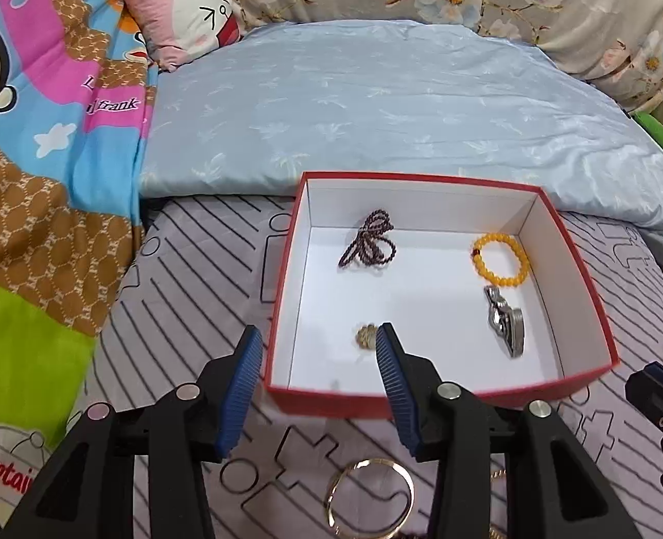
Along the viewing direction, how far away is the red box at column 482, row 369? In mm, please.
212 mm
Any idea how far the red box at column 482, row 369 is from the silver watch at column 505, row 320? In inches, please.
1.7 in
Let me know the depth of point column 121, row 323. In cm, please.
23.3 cm
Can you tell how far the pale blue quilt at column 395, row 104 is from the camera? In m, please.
0.405 m
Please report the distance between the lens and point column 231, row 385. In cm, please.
8.2 cm
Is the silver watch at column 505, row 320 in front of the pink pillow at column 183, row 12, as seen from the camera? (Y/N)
Y
